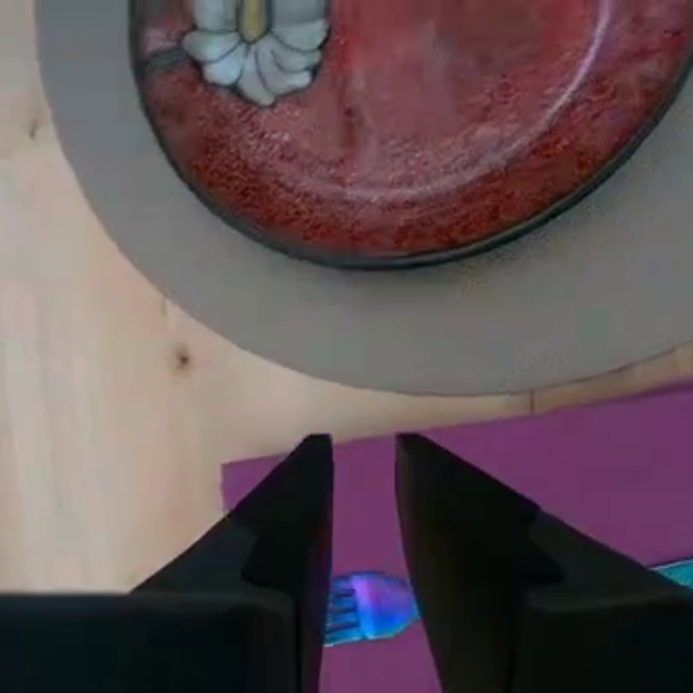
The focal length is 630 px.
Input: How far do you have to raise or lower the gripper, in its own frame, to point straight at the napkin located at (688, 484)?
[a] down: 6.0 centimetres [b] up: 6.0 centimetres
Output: a
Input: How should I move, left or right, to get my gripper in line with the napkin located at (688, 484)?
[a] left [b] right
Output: b
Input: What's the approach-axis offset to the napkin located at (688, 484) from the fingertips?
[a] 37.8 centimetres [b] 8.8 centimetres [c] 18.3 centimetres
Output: b
